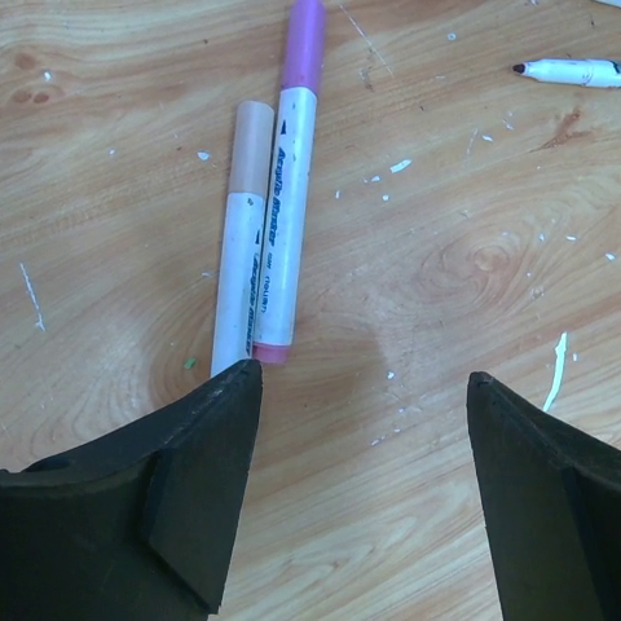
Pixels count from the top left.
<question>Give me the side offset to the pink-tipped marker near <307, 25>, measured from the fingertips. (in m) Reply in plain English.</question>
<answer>For the pink-tipped marker near <307, 25>: 0.021 m to the left.</answer>
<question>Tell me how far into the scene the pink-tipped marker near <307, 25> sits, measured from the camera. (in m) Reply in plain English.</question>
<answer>Roughly 0.167 m.</answer>
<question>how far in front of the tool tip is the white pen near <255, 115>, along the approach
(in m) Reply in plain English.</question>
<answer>Around 0.074 m to go.</answer>
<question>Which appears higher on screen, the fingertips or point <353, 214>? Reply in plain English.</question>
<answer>Point <353, 214> is higher in the frame.</answer>
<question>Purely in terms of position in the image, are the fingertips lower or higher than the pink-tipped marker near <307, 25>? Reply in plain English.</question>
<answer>In the image, the fingertips appear lower than the pink-tipped marker near <307, 25>.</answer>
